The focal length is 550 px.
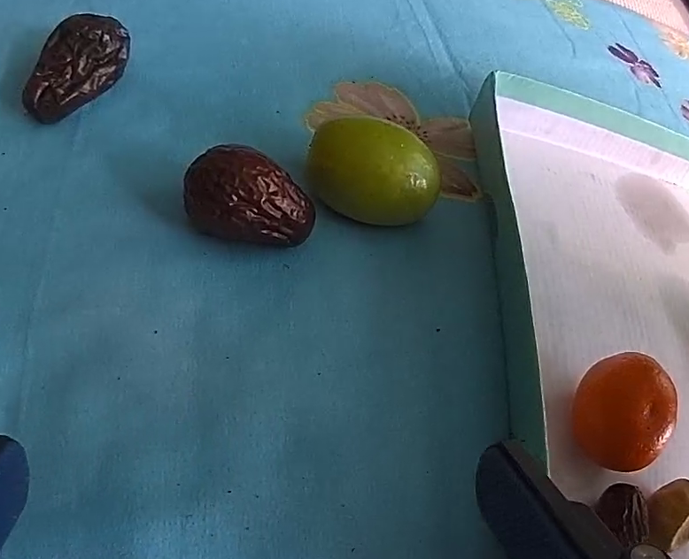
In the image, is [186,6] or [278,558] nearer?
[278,558]

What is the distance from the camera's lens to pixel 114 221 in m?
0.18

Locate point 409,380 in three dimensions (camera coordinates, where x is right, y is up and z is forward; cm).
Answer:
(2.2, -3.3, 17.4)

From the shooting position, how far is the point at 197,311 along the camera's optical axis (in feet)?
0.55

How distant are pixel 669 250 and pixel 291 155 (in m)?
0.19

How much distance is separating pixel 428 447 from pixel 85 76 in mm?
192

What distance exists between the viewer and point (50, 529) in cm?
12.1

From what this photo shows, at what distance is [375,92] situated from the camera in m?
0.25

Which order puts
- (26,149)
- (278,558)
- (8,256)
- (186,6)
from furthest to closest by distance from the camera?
(186,6) → (26,149) → (8,256) → (278,558)

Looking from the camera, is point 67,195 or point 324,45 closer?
point 67,195

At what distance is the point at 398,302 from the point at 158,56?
15.9cm

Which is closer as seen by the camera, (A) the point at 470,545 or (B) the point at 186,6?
(A) the point at 470,545

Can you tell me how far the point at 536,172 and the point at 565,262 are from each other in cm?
4.8

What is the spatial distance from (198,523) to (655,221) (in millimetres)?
252

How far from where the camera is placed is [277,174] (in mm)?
173

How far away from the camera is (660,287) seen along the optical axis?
0.23 m

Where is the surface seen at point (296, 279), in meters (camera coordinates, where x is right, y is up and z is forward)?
(-0.016, 0.000, 0.183)

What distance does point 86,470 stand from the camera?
0.13 metres

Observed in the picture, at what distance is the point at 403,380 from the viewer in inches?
6.84

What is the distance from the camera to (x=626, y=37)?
0.37 metres

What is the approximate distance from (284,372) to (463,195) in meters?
0.11

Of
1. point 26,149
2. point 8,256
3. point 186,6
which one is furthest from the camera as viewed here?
point 186,6

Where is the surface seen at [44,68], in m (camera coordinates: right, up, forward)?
(-0.120, 0.088, 0.186)
